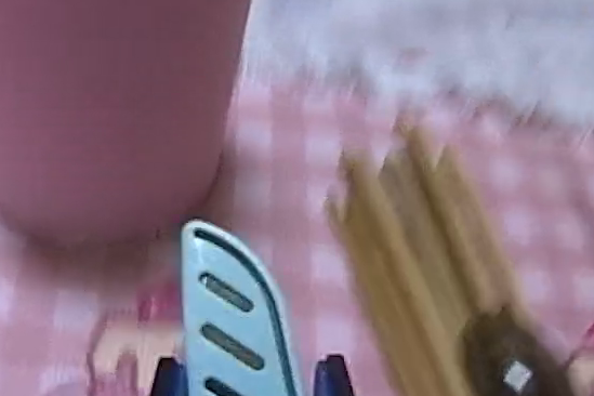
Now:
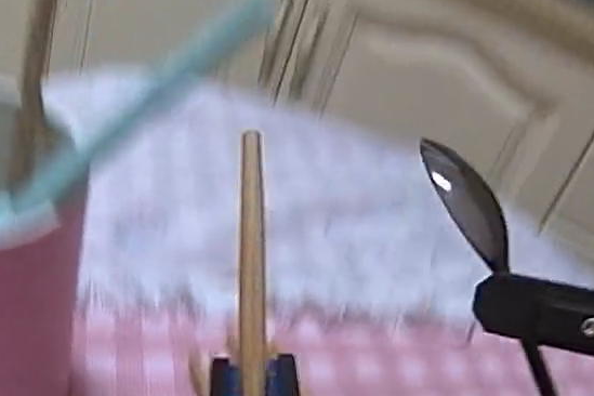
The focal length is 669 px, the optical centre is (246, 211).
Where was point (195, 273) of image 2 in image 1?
[366, 47]
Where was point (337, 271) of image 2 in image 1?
[521, 68]
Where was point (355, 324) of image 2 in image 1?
[540, 130]
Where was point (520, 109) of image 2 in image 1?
out of view
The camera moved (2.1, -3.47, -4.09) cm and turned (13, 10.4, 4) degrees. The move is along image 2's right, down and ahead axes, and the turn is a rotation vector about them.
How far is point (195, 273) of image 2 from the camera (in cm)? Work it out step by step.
Match in image 1: (366, 47)
Lens distortion: small
Without the rotation = (366, 47) rotated by (-13, -10.4, -4) degrees = (235, 200)
Parallax in y = 200 - 273 = -73 px
Pixels from centre = 200 - 211 = -11 px
Depth = (focal length * move down - pixels from centre * move ahead) / parallax = (669 * (-3.47) - (-11) * (-4.09)) / (-73) = (-2321.43 - 44.99) / (-73) = -2366.42 / (-73) = 32.4 cm
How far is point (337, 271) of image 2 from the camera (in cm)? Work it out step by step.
Match in image 1: (521, 68)
Lens distortion: too large to triangulate
Depth: about 34.2 cm
